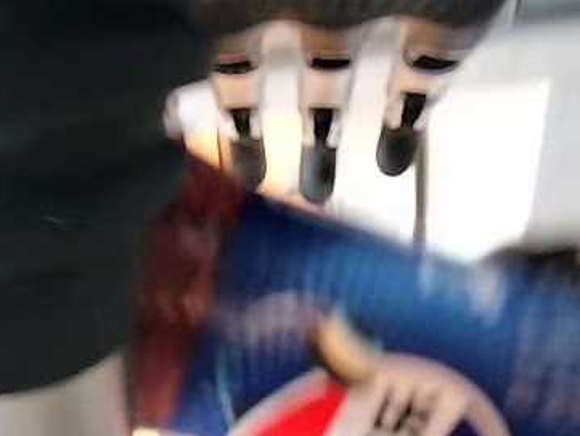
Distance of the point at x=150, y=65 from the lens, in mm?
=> Approx. 64 millimeters
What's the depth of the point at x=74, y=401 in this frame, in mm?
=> Approx. 72 millimeters
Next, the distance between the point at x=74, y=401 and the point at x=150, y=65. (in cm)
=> Approx. 4.9 centimeters
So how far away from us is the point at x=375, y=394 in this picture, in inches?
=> Approx. 4.5 inches
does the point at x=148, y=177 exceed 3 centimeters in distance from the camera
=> Yep
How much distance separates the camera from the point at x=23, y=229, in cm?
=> Approx. 6.0 centimeters
